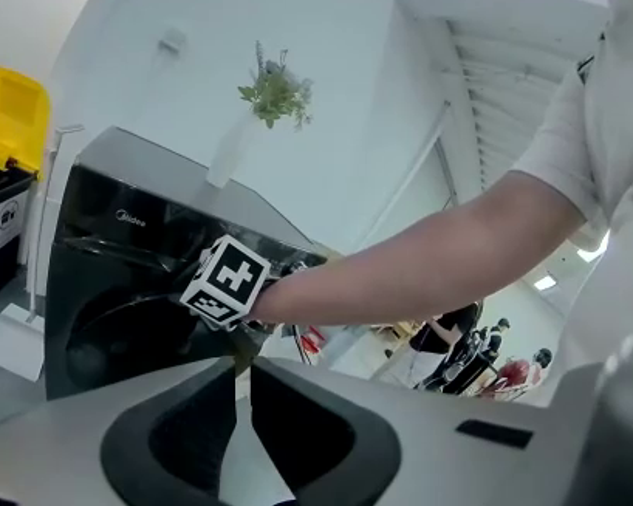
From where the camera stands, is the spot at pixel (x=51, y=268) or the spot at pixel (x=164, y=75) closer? spot at pixel (x=51, y=268)
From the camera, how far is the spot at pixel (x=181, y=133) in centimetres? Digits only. 80.1
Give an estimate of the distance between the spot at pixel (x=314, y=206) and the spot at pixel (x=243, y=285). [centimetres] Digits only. 136.3
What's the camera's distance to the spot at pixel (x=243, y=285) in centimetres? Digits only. 24.5
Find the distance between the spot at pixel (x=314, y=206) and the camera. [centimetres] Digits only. 156.2
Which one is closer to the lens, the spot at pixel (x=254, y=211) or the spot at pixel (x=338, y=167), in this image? spot at pixel (x=254, y=211)
